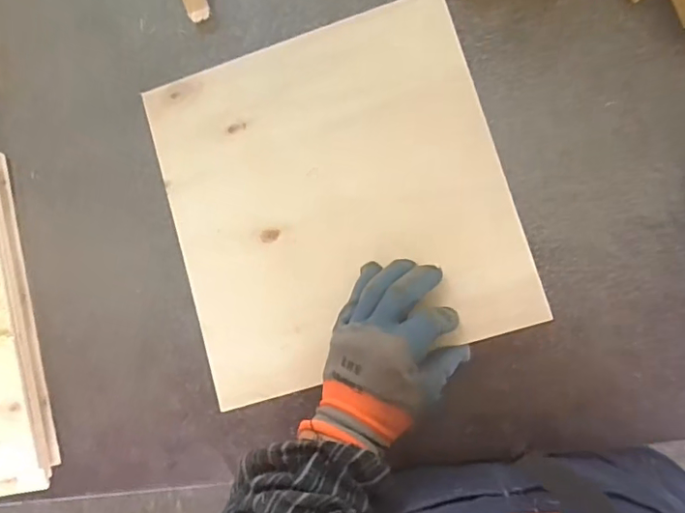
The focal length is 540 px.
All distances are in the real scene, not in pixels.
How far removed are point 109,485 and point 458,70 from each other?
21.44 inches

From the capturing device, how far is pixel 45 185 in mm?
573

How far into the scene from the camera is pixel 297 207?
525 millimetres

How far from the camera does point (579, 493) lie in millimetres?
337

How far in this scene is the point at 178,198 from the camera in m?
0.547

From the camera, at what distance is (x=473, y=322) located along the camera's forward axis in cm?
47.9

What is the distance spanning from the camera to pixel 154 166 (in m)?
0.558

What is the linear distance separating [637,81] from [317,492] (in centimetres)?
45.9

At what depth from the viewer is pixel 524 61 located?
51.9 cm

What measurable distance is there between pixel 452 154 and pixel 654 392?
11.33 inches

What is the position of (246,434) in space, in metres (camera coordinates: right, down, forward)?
(-0.097, 0.180, 0.545)

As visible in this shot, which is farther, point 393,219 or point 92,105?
point 92,105

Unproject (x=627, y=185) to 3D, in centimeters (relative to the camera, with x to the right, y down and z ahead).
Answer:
(26.3, -6.6, 49.0)

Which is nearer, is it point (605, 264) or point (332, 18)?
point (605, 264)

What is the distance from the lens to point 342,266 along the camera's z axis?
514mm

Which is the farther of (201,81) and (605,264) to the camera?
(201,81)

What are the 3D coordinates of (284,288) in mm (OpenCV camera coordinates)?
(-55, 31, 515)

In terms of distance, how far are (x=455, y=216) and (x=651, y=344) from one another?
0.701ft

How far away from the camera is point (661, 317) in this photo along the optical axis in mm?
483

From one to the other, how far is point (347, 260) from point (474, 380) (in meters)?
0.168

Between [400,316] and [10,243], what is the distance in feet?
1.345
